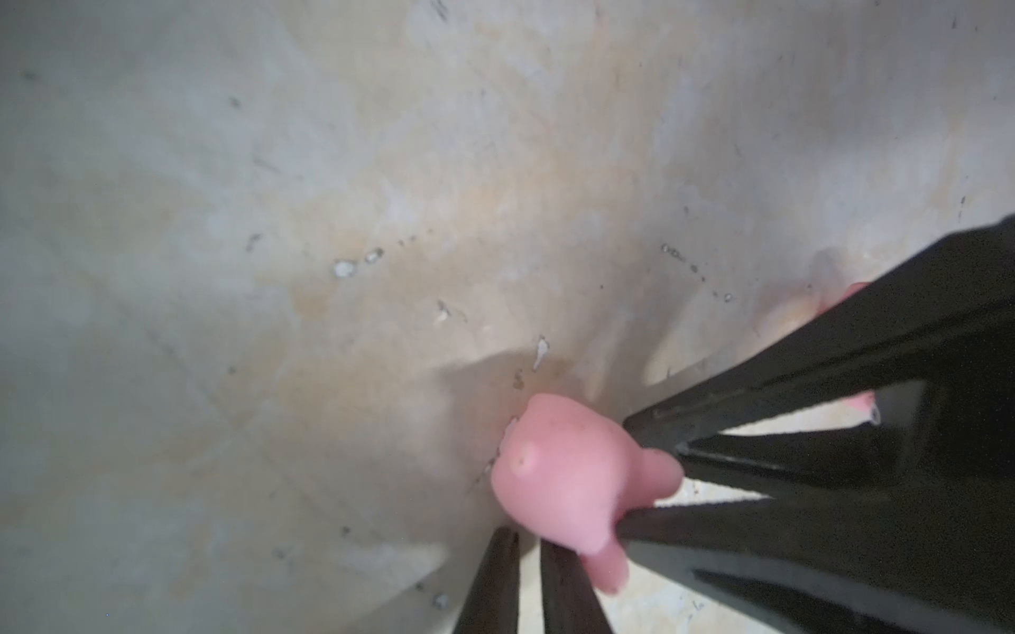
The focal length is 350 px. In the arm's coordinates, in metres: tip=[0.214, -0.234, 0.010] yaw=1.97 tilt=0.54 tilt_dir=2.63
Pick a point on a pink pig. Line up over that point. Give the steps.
Pink pig: pixel (572, 472)
Where the gripper would land: (517, 532)
Error right in the image ≈ 0.003 m
Error up in the image ≈ 0.026 m
Image right, in the arm's axes = (cos(yaw), sin(yaw)) = (cos(1.97), sin(1.97)) = (-0.389, 0.921)
Image up, in the arm's axes = (-sin(yaw), cos(yaw)) = (-0.921, -0.389)
Move = error right × image right + error up × image up = 0.003 × (-0.389, 0.921) + 0.026 × (-0.921, -0.389) = (-0.025, -0.007) m
New position = tip + move = (0.214, -0.234) + (-0.025, -0.007) = (0.189, -0.241) m
Length of the move = √((-0.025)² + (-0.007)²) = 0.026 m
Lined up before the move (within 0.02 m)? 0.026 ≥ 0.02, so no
